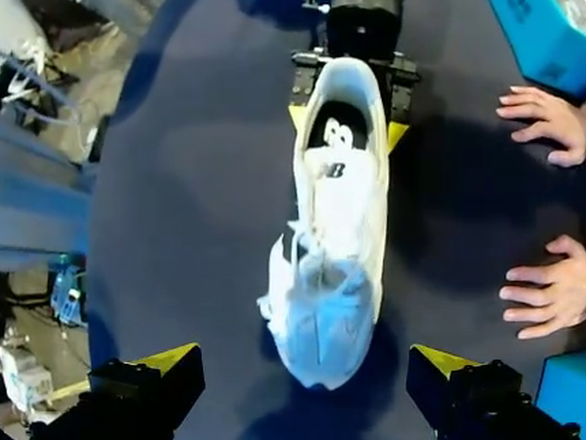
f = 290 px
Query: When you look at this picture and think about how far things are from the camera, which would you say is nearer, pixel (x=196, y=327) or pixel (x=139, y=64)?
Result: Pixel (x=196, y=327)
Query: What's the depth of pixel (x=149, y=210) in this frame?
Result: 0.338m
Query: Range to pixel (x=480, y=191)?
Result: 0.279m
